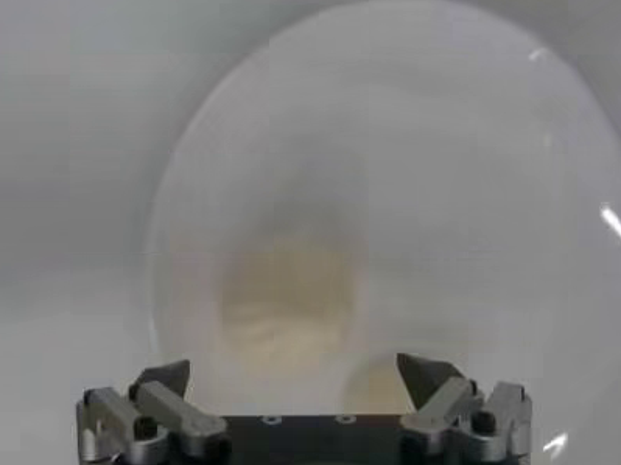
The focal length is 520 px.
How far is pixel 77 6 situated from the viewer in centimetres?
27.5

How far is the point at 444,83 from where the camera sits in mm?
323

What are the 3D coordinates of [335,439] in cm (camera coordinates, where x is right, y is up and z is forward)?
(0.7, -6.3, 15.5)

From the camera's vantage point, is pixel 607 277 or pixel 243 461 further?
pixel 607 277

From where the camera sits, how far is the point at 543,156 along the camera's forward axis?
0.34 metres

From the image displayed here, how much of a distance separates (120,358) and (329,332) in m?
0.13

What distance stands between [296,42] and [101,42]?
0.352 feet

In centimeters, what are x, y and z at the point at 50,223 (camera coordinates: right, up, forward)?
(-14.5, 0.5, 27.7)

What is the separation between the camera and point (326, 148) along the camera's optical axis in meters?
0.31

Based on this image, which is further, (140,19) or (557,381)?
(557,381)

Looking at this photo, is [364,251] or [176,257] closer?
[176,257]

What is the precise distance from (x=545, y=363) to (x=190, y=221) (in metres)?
0.26

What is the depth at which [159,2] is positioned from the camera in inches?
11.29

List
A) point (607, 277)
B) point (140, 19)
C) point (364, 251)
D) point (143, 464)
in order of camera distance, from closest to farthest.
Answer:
point (143, 464)
point (140, 19)
point (364, 251)
point (607, 277)

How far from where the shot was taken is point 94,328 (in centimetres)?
28.6

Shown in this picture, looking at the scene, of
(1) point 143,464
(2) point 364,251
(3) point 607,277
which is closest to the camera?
(1) point 143,464

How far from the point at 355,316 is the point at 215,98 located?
0.15 m

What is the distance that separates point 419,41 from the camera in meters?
0.31

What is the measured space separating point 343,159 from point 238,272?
93mm

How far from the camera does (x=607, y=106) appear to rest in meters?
0.37

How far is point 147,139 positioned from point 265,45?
86mm

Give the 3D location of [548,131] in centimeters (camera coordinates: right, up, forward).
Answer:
(15.0, 6.4, 33.8)

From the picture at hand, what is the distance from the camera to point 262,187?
0.30 meters
